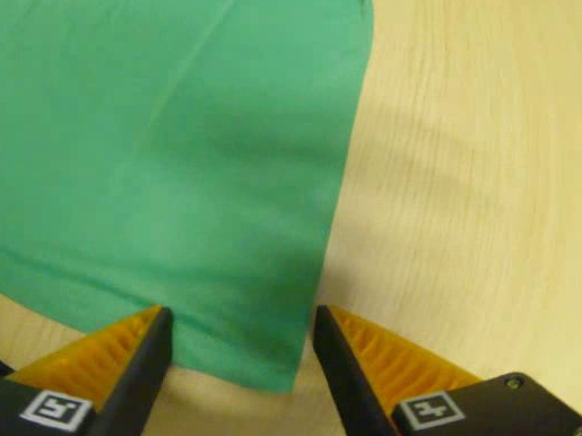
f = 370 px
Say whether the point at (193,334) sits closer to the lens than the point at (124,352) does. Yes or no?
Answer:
no
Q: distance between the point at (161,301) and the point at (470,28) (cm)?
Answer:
28.2
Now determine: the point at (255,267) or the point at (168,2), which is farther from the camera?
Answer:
point at (168,2)
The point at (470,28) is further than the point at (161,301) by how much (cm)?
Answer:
6.1
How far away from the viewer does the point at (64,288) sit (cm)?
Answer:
14.5
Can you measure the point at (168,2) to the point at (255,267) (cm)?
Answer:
19.9
